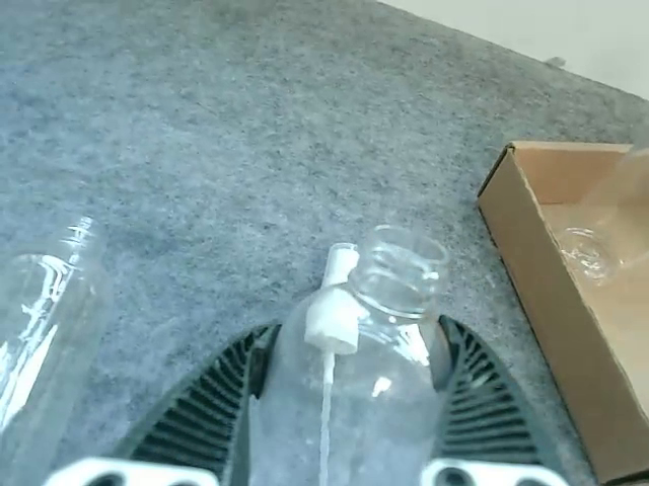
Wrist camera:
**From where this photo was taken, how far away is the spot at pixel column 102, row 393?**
16.2 cm

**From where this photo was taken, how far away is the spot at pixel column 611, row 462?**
16.4 cm

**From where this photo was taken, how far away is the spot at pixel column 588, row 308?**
17.2 cm

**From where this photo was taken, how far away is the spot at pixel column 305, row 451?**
10.4 cm

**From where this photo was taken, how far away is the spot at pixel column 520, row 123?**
31.3 cm

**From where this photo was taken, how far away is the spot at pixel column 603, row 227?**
25.6 cm

